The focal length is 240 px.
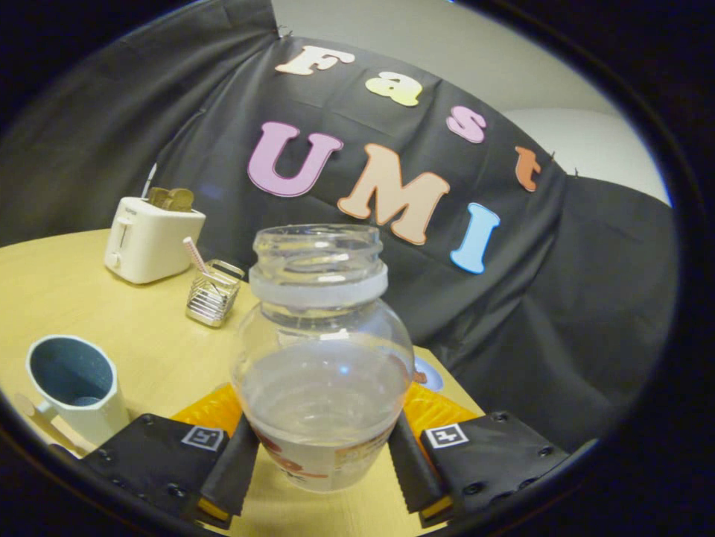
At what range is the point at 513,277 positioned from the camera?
0.875 meters

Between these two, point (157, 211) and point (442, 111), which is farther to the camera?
point (442, 111)

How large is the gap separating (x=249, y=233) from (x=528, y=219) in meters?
1.140

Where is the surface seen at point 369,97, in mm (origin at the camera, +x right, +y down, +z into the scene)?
(75, -780, 740)

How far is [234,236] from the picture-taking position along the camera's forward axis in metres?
0.750

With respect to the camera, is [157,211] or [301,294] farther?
[157,211]

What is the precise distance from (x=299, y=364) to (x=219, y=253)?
0.826m

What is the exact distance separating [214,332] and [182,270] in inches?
10.01

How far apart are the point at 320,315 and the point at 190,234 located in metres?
0.518

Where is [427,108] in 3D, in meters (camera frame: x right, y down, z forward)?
(0.317, -0.763, 0.776)

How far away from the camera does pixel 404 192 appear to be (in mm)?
801

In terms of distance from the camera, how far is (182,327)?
11.27 inches

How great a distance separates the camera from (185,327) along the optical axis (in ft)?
0.952

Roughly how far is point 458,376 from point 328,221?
904mm

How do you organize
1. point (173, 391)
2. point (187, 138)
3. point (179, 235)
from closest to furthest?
point (173, 391)
point (179, 235)
point (187, 138)

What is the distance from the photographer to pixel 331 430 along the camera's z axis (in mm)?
65

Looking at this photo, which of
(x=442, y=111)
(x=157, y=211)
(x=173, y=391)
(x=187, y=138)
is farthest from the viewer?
(x=442, y=111)

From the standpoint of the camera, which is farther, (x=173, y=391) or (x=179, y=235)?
(x=179, y=235)

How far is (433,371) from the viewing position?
486 mm

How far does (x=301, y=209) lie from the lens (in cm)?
76.6

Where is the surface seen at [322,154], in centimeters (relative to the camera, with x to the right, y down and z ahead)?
(-10.7, -44.8, 74.9)

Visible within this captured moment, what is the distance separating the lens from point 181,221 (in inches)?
15.07

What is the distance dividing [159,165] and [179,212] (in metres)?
0.531
